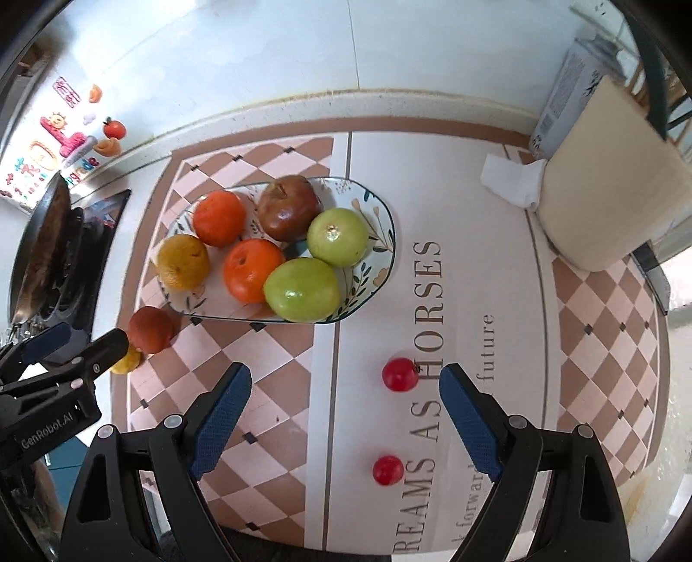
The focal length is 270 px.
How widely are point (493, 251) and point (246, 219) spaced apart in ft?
0.938

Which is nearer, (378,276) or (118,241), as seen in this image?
(378,276)

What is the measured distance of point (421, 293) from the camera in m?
0.257

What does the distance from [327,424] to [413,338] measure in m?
0.117

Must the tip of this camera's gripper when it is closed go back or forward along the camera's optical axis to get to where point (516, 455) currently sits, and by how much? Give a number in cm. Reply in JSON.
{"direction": "back", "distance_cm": 7.4}

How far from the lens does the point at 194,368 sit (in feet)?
0.863

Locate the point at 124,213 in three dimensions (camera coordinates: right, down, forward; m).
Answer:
(-0.412, -0.150, 0.357)

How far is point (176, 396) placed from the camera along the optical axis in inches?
10.08

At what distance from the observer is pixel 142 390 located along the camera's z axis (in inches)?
10.34

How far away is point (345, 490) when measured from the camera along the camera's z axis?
0.212 meters

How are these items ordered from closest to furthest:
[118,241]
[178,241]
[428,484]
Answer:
[428,484] < [178,241] < [118,241]

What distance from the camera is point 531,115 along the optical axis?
0.863ft

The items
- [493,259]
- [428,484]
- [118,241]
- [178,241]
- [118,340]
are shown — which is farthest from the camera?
[118,241]

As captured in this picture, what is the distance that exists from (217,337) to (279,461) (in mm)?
148

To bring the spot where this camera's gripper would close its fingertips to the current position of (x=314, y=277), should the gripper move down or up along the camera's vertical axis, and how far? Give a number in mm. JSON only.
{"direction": "up", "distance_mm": 49}

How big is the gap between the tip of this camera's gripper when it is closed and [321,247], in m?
0.119

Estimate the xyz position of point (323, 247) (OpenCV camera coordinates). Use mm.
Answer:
(-17, -38, 218)

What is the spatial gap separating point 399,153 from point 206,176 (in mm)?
283

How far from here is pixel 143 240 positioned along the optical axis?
0.326 meters

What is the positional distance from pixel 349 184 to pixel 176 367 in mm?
290

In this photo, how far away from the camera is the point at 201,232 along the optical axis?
9.94 inches

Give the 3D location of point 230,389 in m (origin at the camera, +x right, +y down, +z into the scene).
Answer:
(-0.044, 0.037, 0.093)

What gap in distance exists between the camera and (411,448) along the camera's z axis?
8.58 inches

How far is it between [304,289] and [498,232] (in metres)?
0.226

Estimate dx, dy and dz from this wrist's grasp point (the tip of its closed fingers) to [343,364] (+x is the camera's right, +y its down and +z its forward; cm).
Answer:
(-0.2, 3.1, 11.9)

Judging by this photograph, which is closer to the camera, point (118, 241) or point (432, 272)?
point (432, 272)

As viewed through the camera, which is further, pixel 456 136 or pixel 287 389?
pixel 456 136
